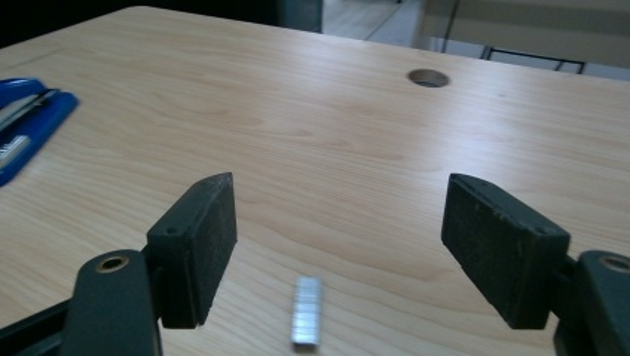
<question>From this vantage point, how far off is the spot at pixel [293, 63], in centimeters?</question>
<answer>40.9 centimeters</answer>
<question>Depth check: which is nearer the camera, the spot at pixel [595, 235] or the spot at pixel [60, 46]?</question>
<answer>the spot at pixel [595, 235]</answer>
<question>Which is further off, the spot at pixel [299, 174] or the spot at pixel [290, 255]?</question>
<answer>the spot at pixel [299, 174]</answer>
